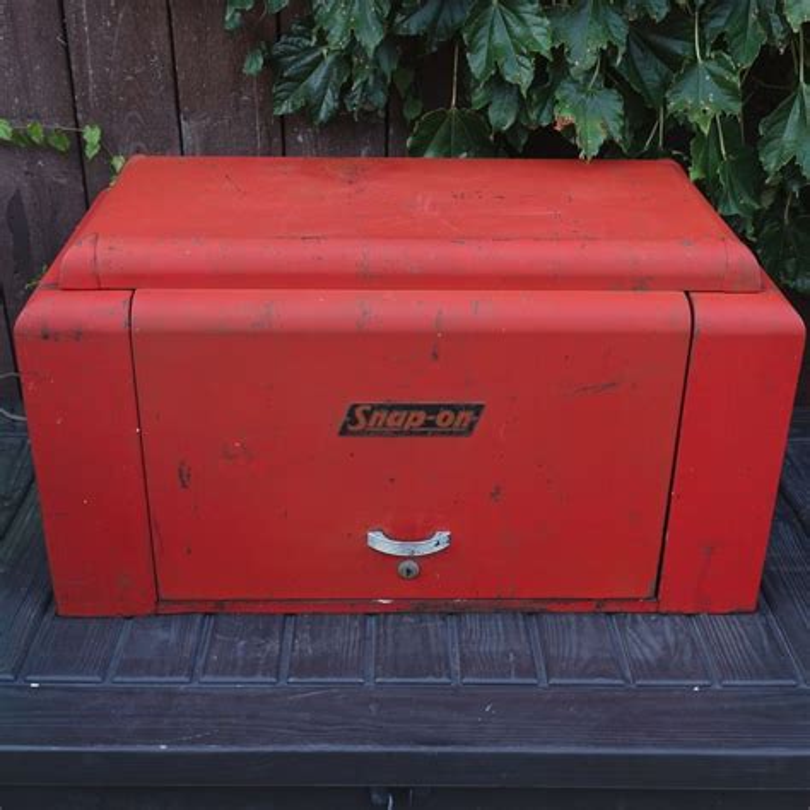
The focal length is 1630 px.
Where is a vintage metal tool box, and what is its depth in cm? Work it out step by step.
Pixel: (405, 392)
Endpoints: (23, 378), (788, 392)
Size in pixels = √((788 - 23)² + (392 - 378)²) = 765 px
Real size ≈ 65.6 cm
Distance from the camera = focal length · real size / size in pixels = 1630 · 65.6 / 765 = 139.8 cm
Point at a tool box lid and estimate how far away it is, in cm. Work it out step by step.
Pixel: (402, 224)
Endpoints: (79, 229), (730, 229)
Size in pixels = 730 - 79 = 651 px
Real size ≈ 56.5 cm
Distance from the camera = focal length · real size / size in pixels = 1630 · 56.5 / 651 = 141.5 cm
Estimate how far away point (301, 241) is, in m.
1.372
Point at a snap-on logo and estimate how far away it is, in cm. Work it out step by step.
Pixel: (410, 419)
Endpoints: (344, 421), (479, 417)
Size in pixels = √((479 - 344)² + (421 - 417)²) = 135 px
Real size ≈ 11.5 cm
Distance from the camera = focal length · real size / size in pixels = 1630 · 11.5 / 135 = 138.9 cm
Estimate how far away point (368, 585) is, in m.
1.464
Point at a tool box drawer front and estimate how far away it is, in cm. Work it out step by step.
Pixel: (405, 440)
Endpoints: (144, 445), (672, 440)
Size in pixels = √((672 - 144)² + (445 - 440)²) = 528 px
Real size ≈ 45.2 cm
Distance from the camera = focal length · real size / size in pixels = 1630 · 45.2 / 528 = 139.5 cm
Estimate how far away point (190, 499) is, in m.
1.412
